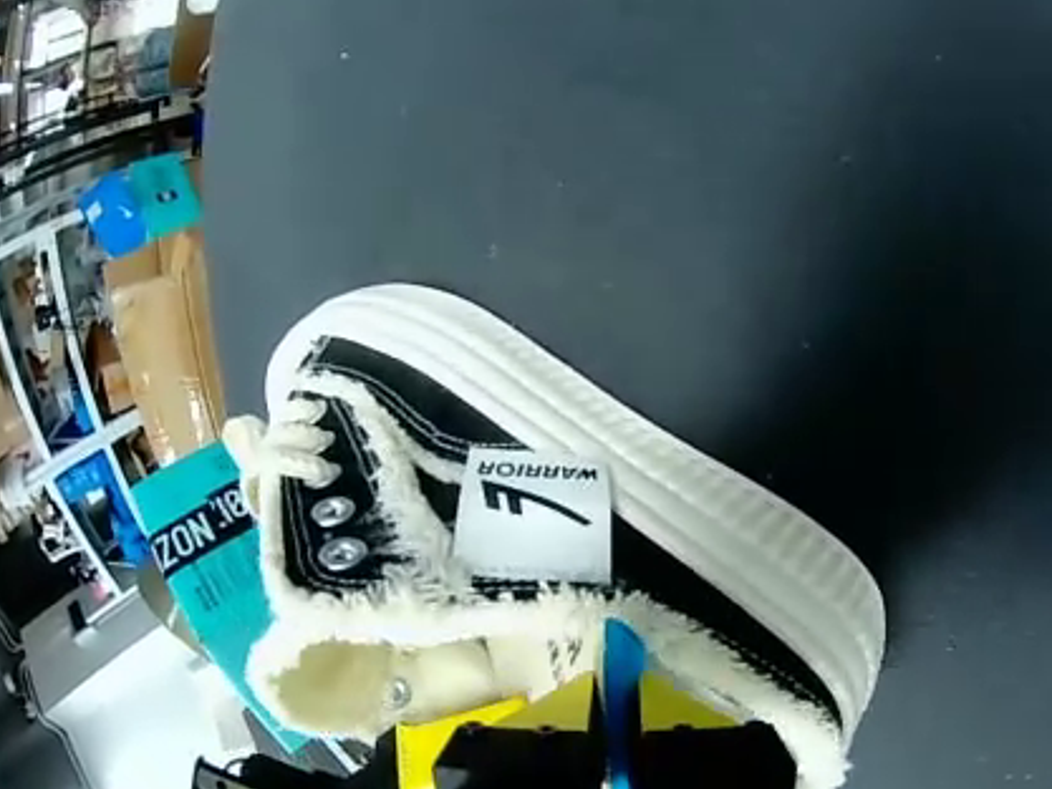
1. For grasp planning: is the width of the tongue label less than 0.08 m? (yes/no)
yes
2. The shoe is the goal: which vertical direction on screen gets the tongue label there?
up
